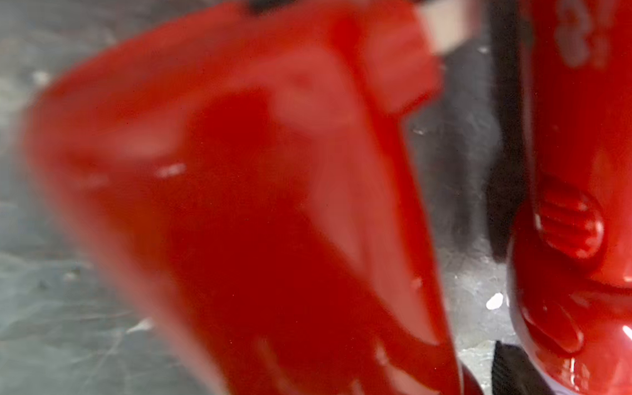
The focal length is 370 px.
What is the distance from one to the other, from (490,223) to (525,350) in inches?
1.18

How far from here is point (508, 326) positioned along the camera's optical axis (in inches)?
5.13

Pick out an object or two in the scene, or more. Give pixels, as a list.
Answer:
- red flashlight [242, 201]

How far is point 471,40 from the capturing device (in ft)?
0.214

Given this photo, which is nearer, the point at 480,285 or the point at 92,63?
the point at 92,63

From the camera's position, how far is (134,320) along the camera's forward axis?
0.081m

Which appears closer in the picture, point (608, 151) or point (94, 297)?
point (608, 151)

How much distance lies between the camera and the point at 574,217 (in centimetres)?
6.2

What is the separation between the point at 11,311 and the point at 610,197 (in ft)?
0.329

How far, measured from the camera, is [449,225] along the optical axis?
0.092m

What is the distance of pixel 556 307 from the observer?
2.81 inches

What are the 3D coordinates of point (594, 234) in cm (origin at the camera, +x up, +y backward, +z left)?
(-0.7, -6.1, -5.2)

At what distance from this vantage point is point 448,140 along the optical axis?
0.253 feet

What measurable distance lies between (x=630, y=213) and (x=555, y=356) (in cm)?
3.6

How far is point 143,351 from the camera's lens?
3.41 inches

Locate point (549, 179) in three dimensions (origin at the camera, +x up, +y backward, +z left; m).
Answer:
(0.003, -0.063, -0.044)

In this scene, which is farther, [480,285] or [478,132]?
[480,285]

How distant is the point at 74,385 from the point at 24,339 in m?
0.015
